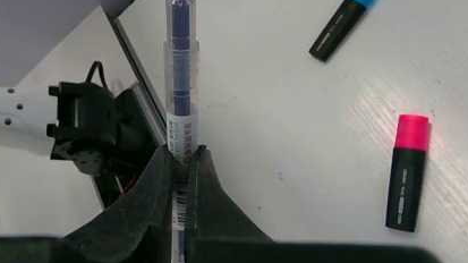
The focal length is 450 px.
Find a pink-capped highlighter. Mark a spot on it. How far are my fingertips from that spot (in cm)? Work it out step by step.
Where the fingertips would meet: pixel (183, 159), depth ≈ 14.9 cm
Pink-capped highlighter: pixel (414, 127), depth ≈ 40.3 cm
Ahead = object depth - fingertip depth = 40.3 - 14.9 = 25.4 cm
Right of the fingertips ≈ 19.9 cm
Down from the fingertips ≈ 0.4 cm
Straight-line distance = sqrt(ahead^2 + right^2 + down^2) = sqrt(25.4^2 + 19.9^2 + 0.4^2) = 32.3 cm
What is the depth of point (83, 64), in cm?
71.8
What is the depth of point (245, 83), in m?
0.540
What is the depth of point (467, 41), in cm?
41.9
